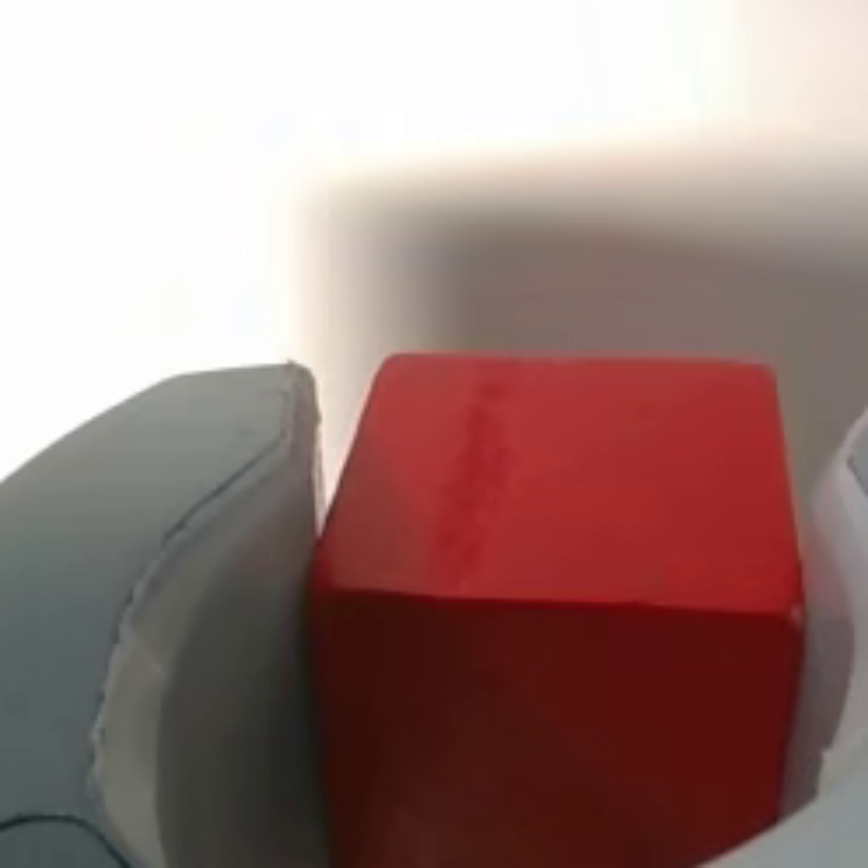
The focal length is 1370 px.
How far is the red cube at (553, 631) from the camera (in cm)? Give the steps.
Real size ≈ 3.7 cm
Endpoints: (309, 631), (799, 631)
Size in the image = 799 - 309 = 490 px
Distance from the camera = focal length · real size / size in the image = 1370 · 3.7 / 490 = 10.3 cm
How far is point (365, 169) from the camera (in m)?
0.169
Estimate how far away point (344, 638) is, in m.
0.109
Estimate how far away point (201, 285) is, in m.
0.184
